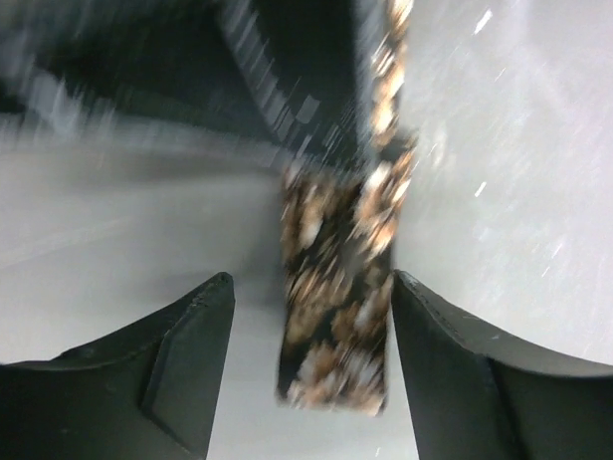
Pixel <325, 422> is more remote from the camera than pixel <187, 118> by nine centimetres.
The distance of pixel <325, 422> from pixel <554, 297> is about eleven centimetres.
In this image, pixel <543, 254> is behind pixel <355, 53> by roughly six centimetres.
Between pixel <160, 251> and pixel <322, 119>, the one lying at greater depth is pixel <160, 251>.
Between pixel <322, 119> and pixel <187, 118>, the distance is three centimetres.
